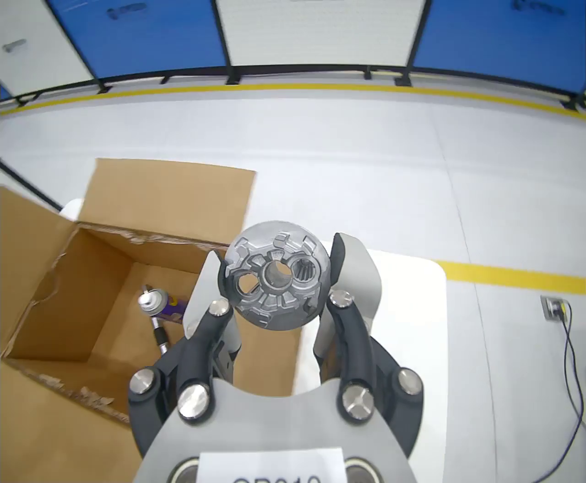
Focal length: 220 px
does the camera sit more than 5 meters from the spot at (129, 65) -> Nope
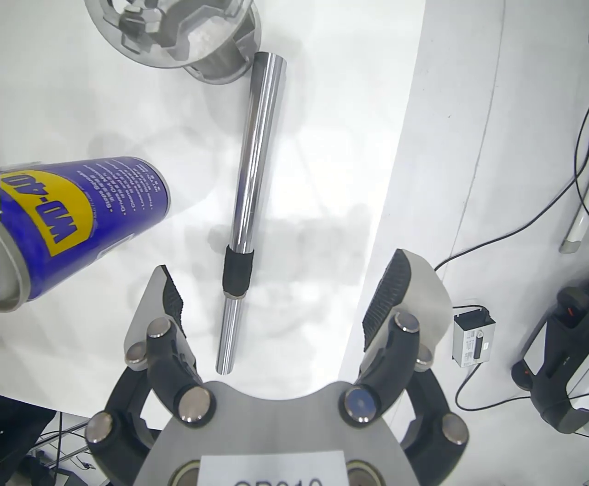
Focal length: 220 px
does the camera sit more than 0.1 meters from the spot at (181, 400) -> Nope
